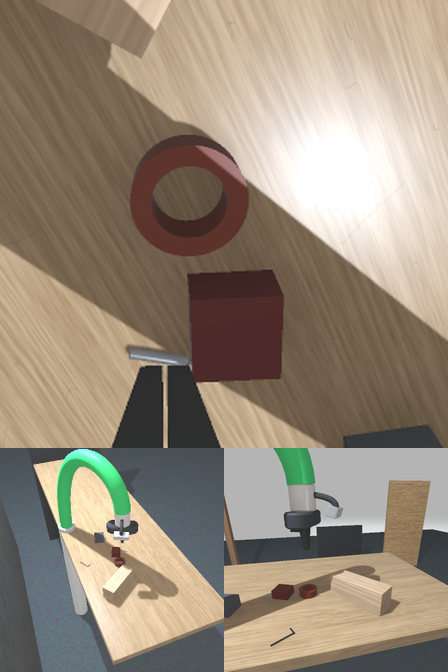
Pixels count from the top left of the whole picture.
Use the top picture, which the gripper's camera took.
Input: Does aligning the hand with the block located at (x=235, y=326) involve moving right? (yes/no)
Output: yes
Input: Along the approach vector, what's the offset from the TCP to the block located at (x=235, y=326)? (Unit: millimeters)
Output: approx. 104mm
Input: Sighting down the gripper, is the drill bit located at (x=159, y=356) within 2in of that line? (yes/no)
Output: no
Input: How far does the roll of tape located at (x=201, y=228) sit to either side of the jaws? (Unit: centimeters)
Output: right 1.7cm
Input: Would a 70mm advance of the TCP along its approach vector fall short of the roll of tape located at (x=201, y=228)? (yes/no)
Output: yes
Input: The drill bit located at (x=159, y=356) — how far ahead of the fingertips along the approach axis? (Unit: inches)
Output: approx. 4.8in
